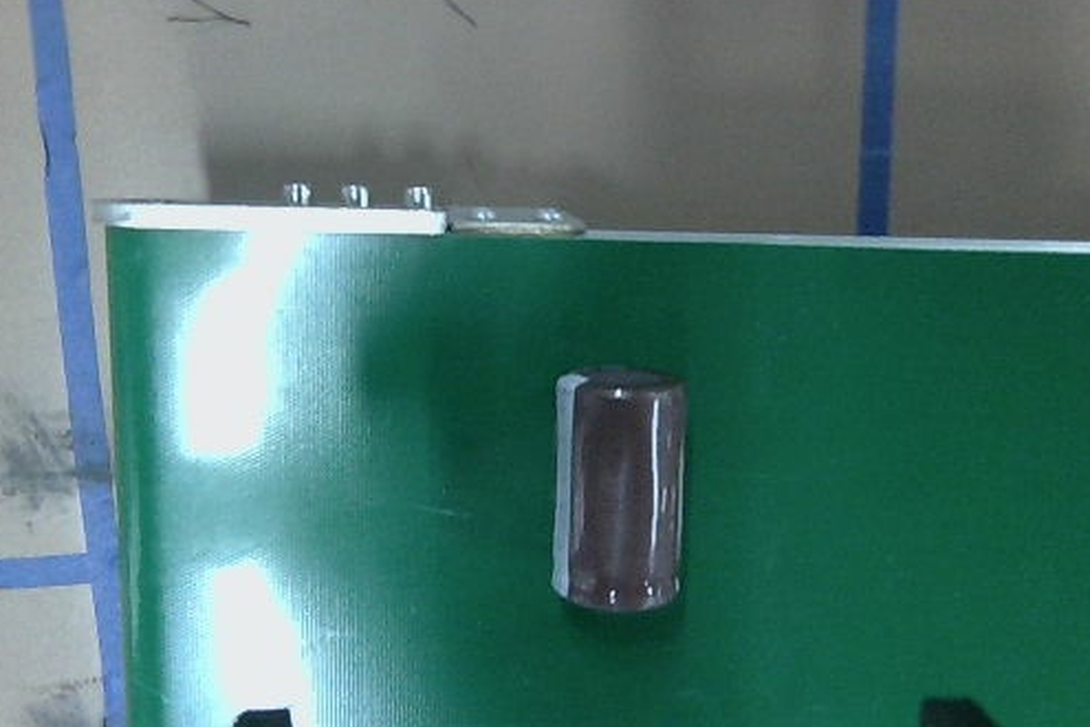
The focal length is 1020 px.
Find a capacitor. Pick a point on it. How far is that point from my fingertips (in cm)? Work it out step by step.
Where the fingertips would meet: at (597, 726), depth ≈ 16.0 cm
Capacitor: at (624, 417), depth ≈ 23.8 cm
Forward = object depth − fingertip depth = 23.8 − 16.0 = 7.8 cm
Right of the fingertips ≈ 1.2 cm
Down from the fingertips ≈ -4.4 cm
Distance = √(forward² + right² + down²) = √(7.8² + 1.2² + (-4.4)²) = 9.0 cm
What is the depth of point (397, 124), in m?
0.30
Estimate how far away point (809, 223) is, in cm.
31.6
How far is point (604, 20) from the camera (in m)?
0.30
